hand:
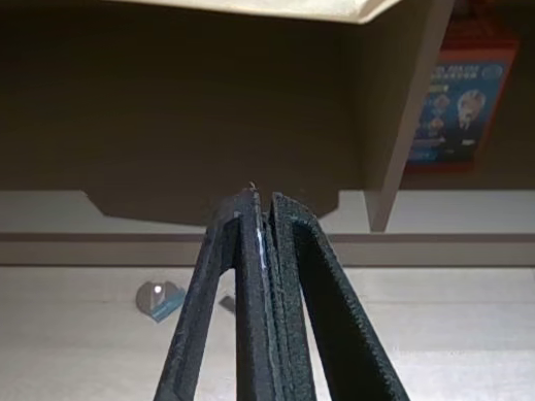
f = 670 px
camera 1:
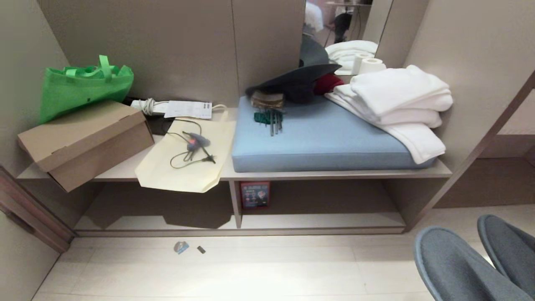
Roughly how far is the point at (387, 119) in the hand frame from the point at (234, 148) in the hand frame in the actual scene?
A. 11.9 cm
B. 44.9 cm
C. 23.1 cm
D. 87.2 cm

C

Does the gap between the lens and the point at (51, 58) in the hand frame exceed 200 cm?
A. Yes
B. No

B

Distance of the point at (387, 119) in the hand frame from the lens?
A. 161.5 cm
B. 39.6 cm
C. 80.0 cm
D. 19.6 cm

C

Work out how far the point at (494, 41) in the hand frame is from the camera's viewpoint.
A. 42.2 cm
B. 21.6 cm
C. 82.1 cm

C

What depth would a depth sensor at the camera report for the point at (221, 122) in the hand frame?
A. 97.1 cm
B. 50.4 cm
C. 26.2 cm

A

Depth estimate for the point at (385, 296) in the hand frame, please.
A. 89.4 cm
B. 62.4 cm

A

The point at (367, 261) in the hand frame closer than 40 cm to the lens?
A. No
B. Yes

A

